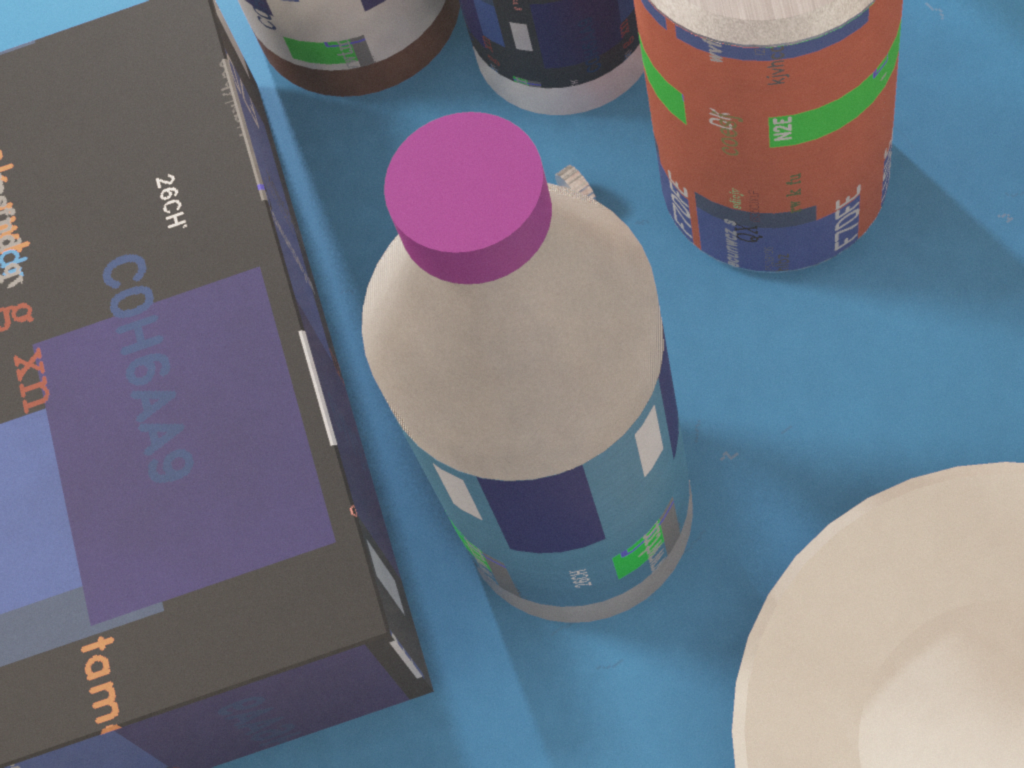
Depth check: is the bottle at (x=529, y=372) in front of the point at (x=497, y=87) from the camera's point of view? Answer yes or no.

yes

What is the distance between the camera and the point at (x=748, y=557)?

19.3 inches

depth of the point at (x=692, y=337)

20.4 inches

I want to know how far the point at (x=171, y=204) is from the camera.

19.5 inches

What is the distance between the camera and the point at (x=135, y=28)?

20.5 inches

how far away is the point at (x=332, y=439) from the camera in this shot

18.1 inches

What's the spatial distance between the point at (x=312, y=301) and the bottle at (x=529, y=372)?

6.6 inches

